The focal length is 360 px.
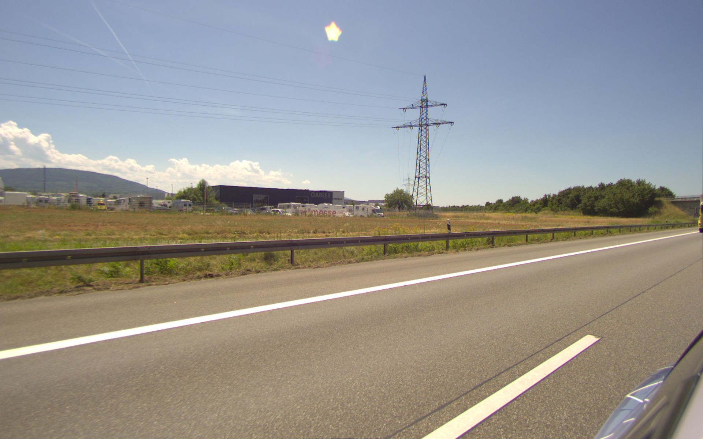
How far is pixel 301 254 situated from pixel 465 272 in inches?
263

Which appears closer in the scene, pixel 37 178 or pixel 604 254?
pixel 37 178

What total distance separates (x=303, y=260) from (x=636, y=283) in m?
8.55

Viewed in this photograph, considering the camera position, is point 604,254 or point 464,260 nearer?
point 464,260

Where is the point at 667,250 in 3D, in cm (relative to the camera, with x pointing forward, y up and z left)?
(1521, -143, -1342)

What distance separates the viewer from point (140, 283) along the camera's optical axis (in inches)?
300

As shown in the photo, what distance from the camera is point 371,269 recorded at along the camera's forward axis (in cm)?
984

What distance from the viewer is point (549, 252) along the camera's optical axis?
46.8 feet

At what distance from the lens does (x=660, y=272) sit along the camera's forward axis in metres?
9.43

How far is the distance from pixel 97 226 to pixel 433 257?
1421 centimetres

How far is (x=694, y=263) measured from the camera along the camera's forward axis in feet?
37.1

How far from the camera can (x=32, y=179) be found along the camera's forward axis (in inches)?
124

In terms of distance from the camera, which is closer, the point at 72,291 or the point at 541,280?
the point at 72,291

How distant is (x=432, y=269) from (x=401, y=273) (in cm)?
116

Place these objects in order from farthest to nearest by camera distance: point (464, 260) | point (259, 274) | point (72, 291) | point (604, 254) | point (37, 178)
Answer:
point (604, 254) > point (464, 260) > point (259, 274) > point (72, 291) > point (37, 178)

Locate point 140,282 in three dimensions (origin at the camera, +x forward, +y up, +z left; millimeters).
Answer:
(7744, -1375, 4386)

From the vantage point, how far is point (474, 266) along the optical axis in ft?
34.3

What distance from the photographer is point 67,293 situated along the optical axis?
268 inches

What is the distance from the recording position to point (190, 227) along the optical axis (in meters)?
16.5

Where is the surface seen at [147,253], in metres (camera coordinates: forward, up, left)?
(8.24, -0.84, 4.51)

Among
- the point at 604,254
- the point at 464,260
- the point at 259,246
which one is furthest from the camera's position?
the point at 604,254

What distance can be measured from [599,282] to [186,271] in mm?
9750

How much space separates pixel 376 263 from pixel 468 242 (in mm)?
10354
